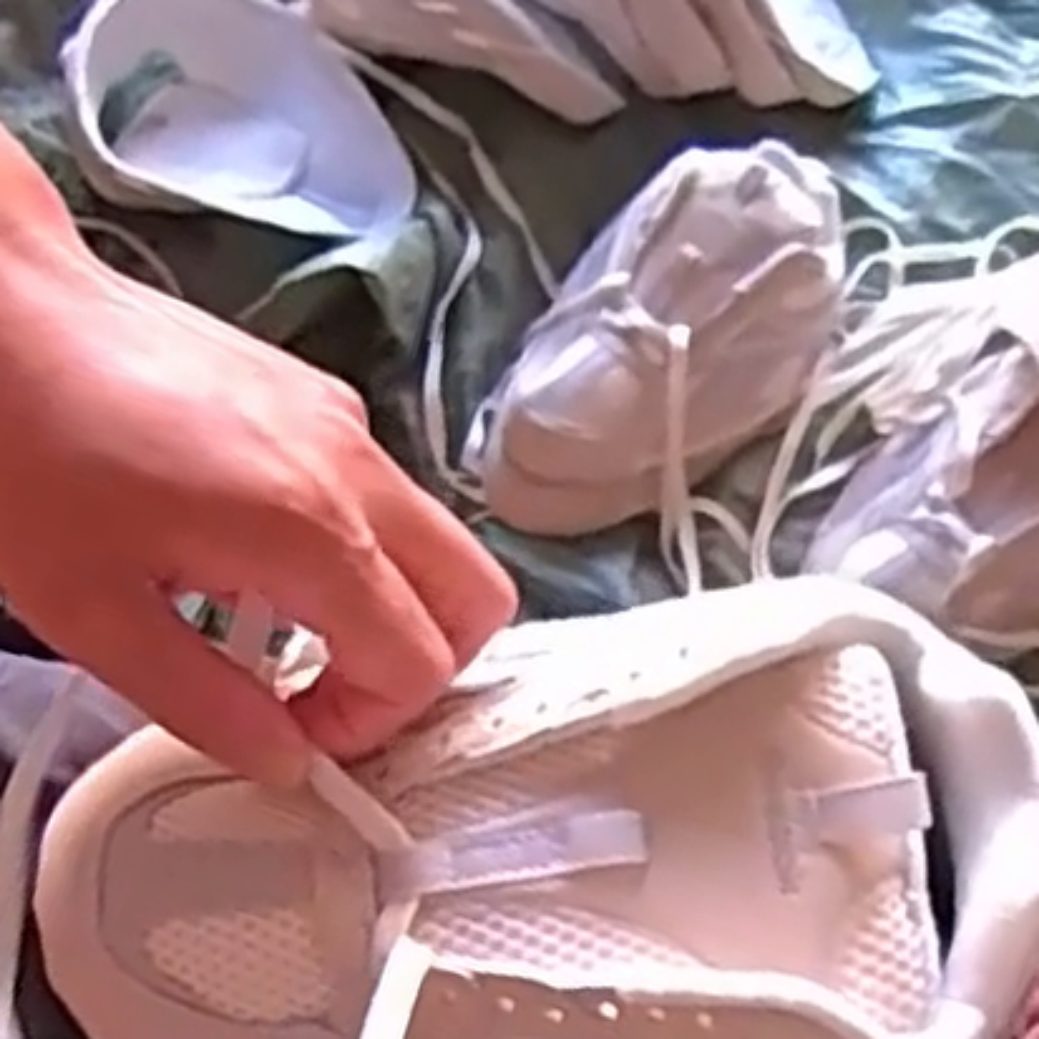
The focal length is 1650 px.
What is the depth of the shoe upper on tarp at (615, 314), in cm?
93.3
